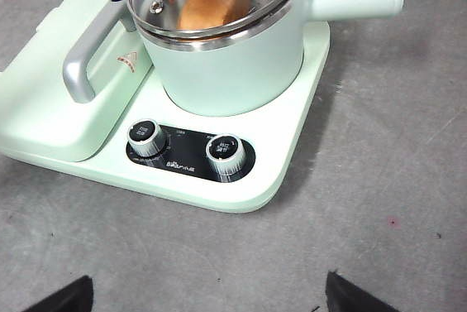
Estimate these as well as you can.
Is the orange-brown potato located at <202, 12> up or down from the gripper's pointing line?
up
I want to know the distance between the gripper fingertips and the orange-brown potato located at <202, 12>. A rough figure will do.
roughly 28 cm
